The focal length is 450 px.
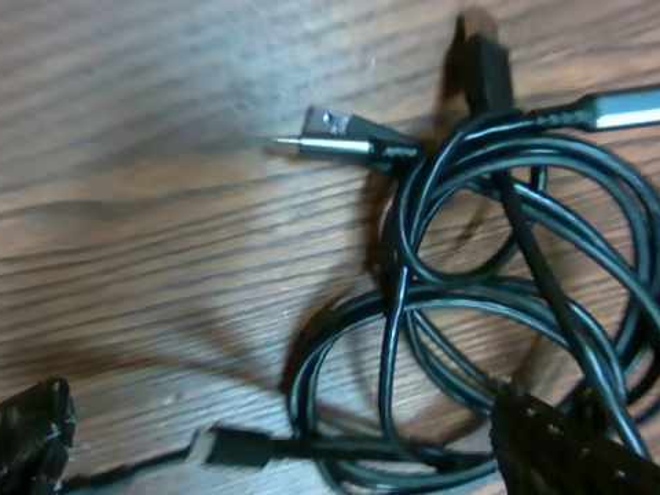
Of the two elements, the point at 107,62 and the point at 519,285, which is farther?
the point at 519,285

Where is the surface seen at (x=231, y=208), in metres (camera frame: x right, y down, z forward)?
(-0.034, -0.013, 0.150)

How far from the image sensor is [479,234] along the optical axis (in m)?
0.18

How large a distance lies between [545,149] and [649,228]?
0.05 m

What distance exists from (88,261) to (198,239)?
37 millimetres

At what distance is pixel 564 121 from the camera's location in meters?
0.13

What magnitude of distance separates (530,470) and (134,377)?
0.13 metres

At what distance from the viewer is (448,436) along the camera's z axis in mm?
193

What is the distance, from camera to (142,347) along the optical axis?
0.501 feet

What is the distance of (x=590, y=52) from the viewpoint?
0.17 m

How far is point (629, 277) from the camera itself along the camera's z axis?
0.15 metres

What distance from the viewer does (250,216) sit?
6.01 inches

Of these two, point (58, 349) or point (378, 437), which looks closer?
point (58, 349)

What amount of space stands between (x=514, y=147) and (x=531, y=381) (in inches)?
4.25

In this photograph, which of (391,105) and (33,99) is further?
(391,105)

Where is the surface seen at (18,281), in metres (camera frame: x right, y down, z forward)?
(-0.103, 0.011, 0.138)

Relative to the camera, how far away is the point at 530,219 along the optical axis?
0.527ft

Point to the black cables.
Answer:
(402, 297)
